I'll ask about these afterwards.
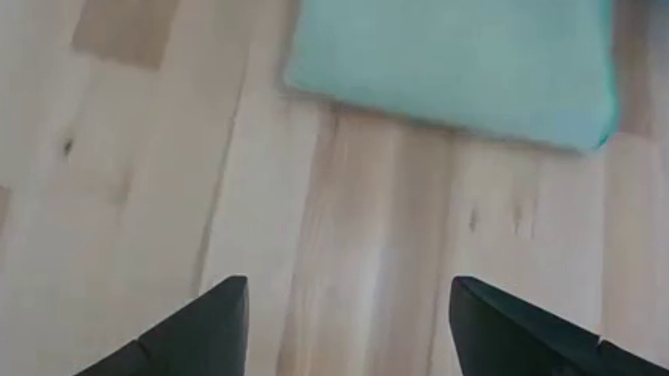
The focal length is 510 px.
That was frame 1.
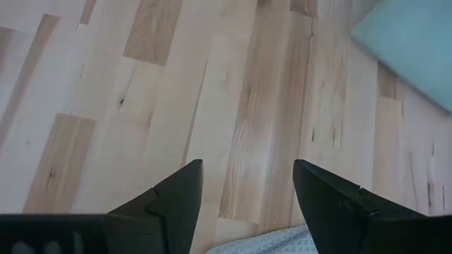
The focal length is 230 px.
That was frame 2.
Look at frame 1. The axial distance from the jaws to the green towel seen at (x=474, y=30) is twenty-three centimetres.
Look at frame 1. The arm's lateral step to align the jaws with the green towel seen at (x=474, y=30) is nine centimetres right.
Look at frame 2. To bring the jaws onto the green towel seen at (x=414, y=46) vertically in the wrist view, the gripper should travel five centimetres up.
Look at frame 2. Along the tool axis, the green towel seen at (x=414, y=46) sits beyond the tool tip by nineteen centimetres.
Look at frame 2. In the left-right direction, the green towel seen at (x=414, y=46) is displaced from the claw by twenty-one centimetres right.
